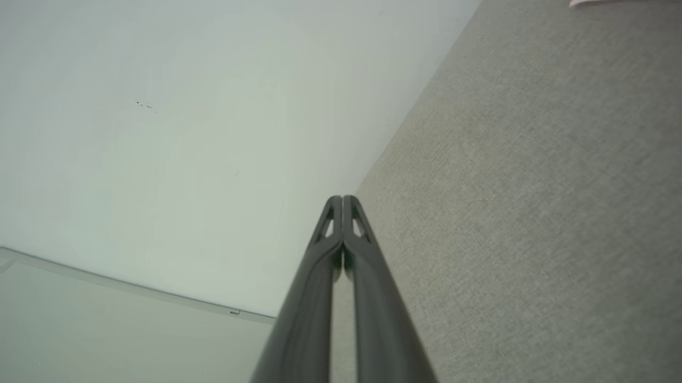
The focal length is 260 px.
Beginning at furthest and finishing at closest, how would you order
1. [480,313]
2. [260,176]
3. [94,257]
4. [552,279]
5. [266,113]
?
[94,257]
[260,176]
[266,113]
[480,313]
[552,279]

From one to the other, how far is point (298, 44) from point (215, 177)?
1.371 feet

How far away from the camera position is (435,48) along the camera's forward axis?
1.769 ft

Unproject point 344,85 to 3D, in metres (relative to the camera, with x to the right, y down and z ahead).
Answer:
(0.013, -0.230, 0.583)

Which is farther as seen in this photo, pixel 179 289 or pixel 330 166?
pixel 179 289

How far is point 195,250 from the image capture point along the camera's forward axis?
2.913 feet

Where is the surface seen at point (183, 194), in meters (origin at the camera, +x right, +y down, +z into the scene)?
(-0.458, 0.020, 0.762)

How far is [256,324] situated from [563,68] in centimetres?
126.4

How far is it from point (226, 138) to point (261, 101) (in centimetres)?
13.8

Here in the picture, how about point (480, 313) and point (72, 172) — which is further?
point (72, 172)

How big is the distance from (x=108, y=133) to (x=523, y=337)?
907mm

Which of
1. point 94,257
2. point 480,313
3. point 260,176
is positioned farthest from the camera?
point 94,257

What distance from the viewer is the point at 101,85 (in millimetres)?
597

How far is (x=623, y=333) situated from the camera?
111mm

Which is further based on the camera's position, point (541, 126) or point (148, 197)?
point (148, 197)

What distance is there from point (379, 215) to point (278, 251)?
2.023ft

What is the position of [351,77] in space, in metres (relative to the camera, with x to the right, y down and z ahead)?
(0.029, -0.244, 0.574)

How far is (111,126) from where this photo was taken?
2.142 feet

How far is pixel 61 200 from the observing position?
729mm

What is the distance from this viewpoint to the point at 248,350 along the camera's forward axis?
1027 mm

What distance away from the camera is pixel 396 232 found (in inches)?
11.61

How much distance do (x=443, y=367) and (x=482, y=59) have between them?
0.294m

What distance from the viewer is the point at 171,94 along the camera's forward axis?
602 mm
